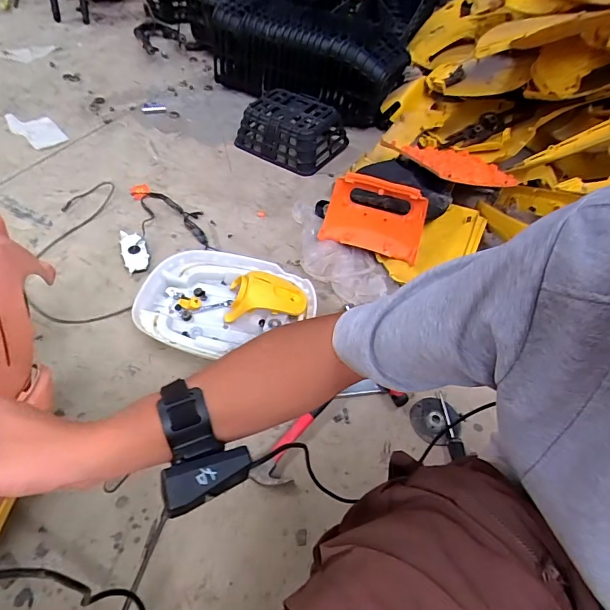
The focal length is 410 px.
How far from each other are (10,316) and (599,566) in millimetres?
599

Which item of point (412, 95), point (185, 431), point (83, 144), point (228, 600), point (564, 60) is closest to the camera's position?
point (185, 431)

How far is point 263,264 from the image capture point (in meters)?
0.921

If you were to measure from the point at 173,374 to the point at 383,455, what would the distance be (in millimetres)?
410

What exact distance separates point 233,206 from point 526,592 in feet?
3.361

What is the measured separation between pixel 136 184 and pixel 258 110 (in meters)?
0.455

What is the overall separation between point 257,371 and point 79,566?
0.474 m

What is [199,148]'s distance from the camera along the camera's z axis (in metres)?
1.360

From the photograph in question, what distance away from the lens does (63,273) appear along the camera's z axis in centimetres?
91.1

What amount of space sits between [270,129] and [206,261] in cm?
61.6

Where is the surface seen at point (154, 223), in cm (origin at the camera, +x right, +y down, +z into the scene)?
(-38.6, -20.8, 104.2)

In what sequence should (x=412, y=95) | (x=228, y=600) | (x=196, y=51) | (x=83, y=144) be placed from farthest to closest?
(x=196, y=51)
(x=412, y=95)
(x=83, y=144)
(x=228, y=600)

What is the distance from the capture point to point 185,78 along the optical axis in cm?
171.2

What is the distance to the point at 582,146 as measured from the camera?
3.612 feet

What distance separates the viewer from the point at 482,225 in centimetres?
105.5

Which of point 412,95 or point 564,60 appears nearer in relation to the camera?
point 564,60

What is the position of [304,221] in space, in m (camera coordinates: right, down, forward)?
(-0.001, -0.226, 1.102)

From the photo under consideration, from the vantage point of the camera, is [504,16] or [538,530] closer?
[538,530]

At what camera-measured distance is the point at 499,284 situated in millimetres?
256

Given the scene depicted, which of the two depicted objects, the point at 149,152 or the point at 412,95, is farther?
the point at 412,95

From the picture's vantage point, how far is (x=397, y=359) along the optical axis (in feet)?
1.021

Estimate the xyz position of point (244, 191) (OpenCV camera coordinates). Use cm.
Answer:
(-17.7, -33.1, 118.6)

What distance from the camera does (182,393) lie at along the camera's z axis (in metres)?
0.327
